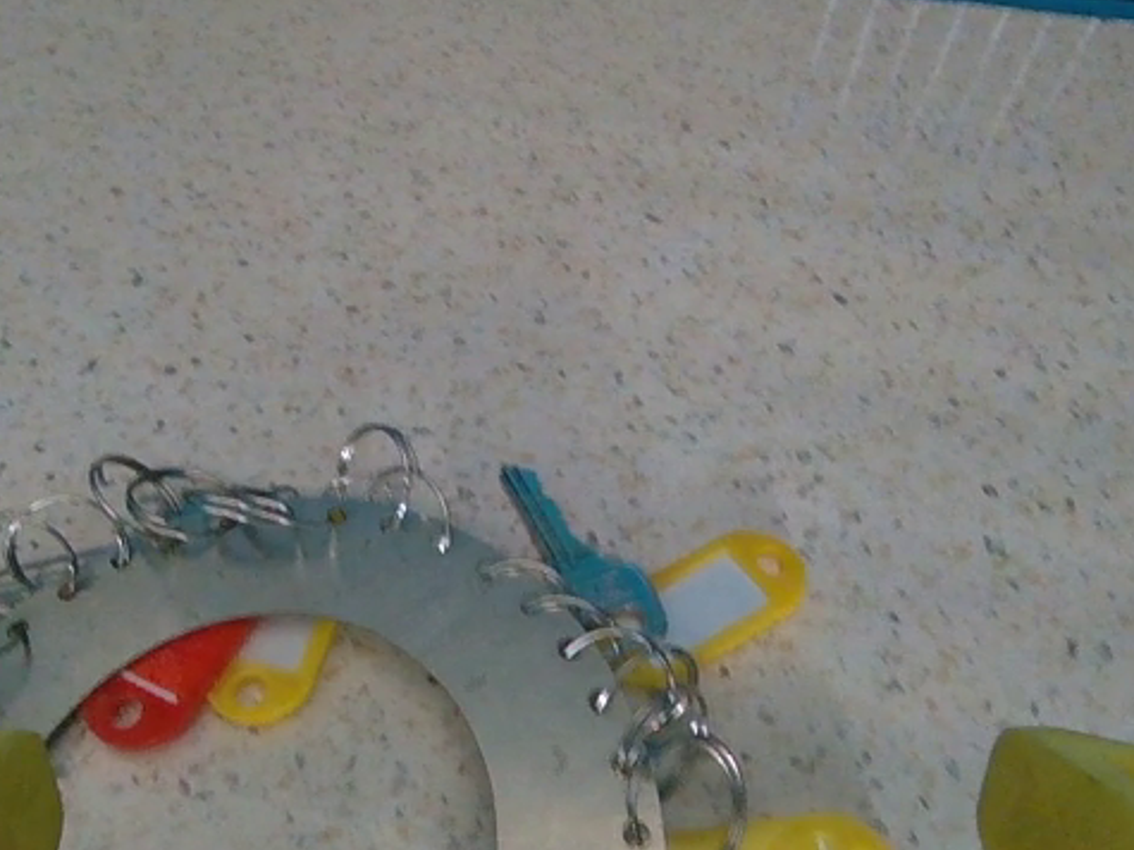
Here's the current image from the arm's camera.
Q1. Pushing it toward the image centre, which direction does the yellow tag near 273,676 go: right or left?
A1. right

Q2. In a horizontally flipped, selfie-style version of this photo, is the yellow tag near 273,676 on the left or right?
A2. right

